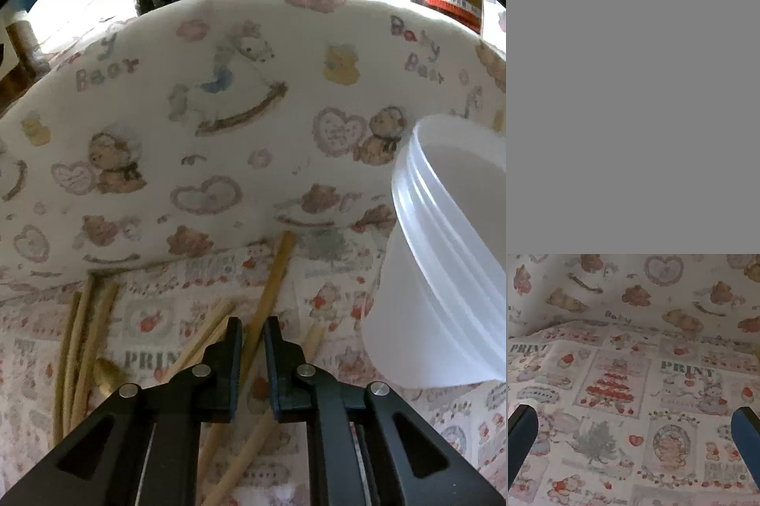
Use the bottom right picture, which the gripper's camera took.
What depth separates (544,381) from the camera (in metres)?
0.21

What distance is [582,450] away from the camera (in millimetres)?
173

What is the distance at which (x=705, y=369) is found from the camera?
0.24m

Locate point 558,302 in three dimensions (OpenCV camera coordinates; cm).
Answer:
(-8.5, -8.4, 25.9)

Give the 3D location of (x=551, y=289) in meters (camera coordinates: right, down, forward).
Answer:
(-0.089, -0.095, 0.247)

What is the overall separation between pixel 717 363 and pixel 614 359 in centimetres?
10.7

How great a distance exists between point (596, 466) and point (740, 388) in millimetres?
152

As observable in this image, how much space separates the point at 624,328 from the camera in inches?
10.98

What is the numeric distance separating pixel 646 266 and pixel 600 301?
0.06 m

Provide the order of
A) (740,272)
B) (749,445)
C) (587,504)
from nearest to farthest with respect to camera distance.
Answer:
(749,445)
(587,504)
(740,272)

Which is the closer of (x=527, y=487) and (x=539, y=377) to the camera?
(x=527, y=487)

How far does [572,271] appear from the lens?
0.760 ft

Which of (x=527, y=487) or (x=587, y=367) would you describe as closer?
(x=527, y=487)

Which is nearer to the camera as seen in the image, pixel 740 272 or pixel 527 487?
pixel 527 487

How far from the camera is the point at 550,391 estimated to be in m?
0.21

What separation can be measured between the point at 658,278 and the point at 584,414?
143 millimetres

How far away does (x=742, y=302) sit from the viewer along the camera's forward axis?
23.4 cm

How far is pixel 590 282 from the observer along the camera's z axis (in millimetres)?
238

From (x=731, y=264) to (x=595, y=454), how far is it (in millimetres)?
203

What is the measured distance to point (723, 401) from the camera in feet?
0.71

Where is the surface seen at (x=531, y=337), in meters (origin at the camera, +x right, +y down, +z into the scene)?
(-0.120, -0.047, 0.274)

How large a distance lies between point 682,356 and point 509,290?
0.21 m

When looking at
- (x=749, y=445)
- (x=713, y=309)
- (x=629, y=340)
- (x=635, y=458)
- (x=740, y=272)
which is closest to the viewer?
(x=749, y=445)
